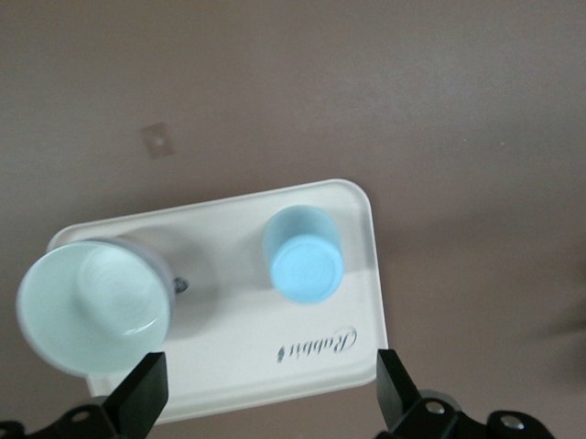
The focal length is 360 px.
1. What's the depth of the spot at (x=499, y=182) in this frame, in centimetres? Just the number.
35
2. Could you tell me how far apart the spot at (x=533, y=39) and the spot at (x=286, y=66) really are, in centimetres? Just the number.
23
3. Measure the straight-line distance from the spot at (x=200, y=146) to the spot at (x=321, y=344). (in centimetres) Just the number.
23
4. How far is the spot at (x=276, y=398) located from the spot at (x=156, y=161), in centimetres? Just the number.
27
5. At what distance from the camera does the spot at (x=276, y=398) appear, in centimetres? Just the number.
38
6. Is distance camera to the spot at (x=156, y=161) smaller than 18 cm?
Nope.
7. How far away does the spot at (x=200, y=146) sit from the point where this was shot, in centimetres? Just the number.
32
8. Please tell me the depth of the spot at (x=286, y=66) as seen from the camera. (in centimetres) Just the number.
32
